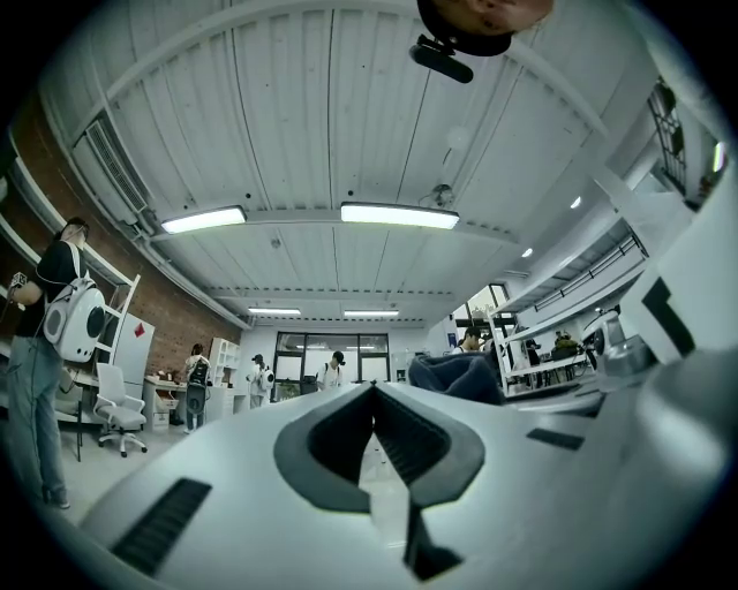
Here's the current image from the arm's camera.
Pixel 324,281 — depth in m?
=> Somewhere near 3.34 m.
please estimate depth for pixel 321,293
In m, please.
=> Approximately 3.63 m.
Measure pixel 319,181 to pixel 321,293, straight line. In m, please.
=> ~2.40 m
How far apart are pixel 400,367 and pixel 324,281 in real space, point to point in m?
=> Around 3.05 m.
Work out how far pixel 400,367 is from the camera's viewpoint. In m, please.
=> Somewhere near 4.49 m.
